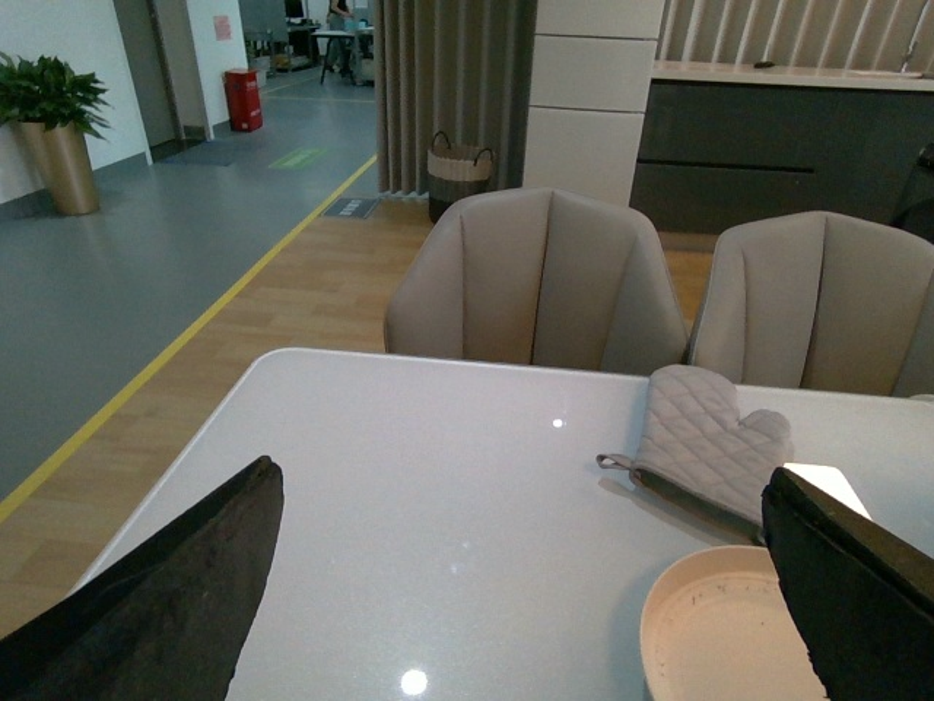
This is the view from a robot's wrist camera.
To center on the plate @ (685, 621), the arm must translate right.
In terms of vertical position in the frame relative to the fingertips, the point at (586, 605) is further down.
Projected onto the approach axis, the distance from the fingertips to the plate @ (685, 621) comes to 8.4 inches.
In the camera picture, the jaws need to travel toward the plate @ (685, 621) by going down.
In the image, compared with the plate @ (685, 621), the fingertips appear higher.
